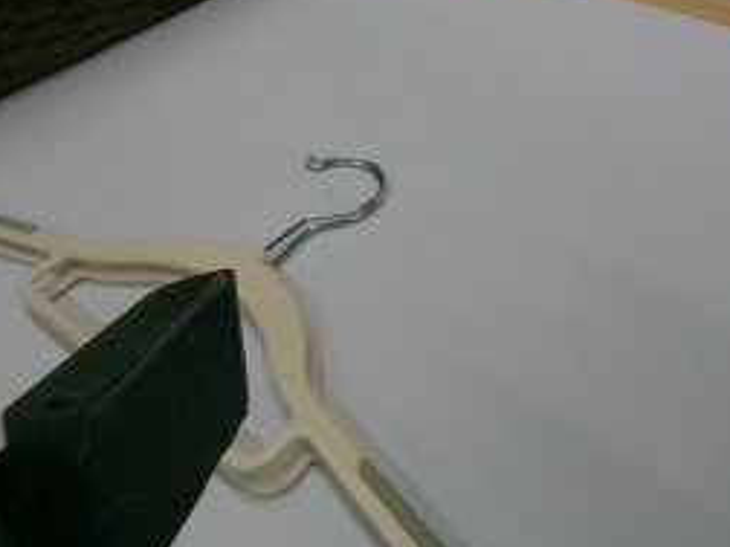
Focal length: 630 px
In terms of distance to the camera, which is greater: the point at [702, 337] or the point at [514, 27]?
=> The point at [514, 27] sits farther back.
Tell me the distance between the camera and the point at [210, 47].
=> That's 43.4 centimeters.
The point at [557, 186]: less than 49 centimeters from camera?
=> yes
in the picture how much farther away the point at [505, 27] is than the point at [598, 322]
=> The point at [505, 27] is farther by 16.2 centimeters.
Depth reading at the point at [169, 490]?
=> Looks like 7.7 centimeters.
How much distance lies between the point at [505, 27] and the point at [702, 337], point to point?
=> Roughly 25.8 centimeters in a straight line.
